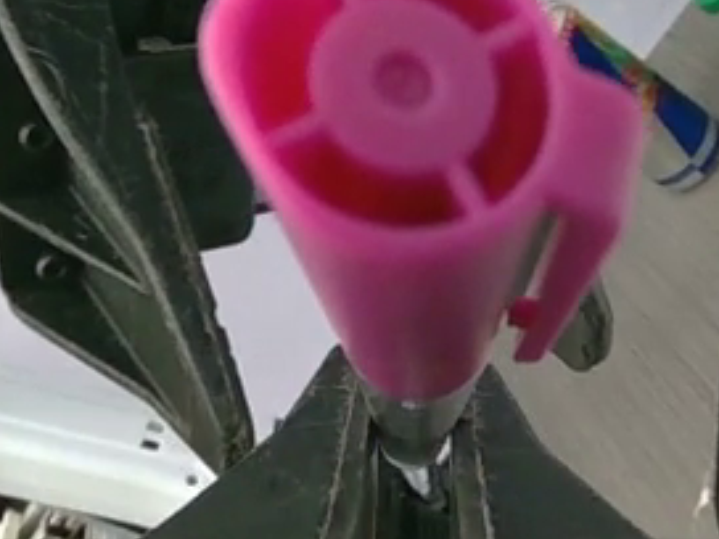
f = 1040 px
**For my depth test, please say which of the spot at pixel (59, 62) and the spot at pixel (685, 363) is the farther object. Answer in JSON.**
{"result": "spot at pixel (685, 363)"}

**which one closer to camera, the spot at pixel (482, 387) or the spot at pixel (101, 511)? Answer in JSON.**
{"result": "spot at pixel (482, 387)"}

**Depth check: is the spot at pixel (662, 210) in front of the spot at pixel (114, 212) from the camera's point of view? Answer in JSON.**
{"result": false}

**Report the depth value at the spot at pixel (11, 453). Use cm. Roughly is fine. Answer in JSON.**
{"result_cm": 49}

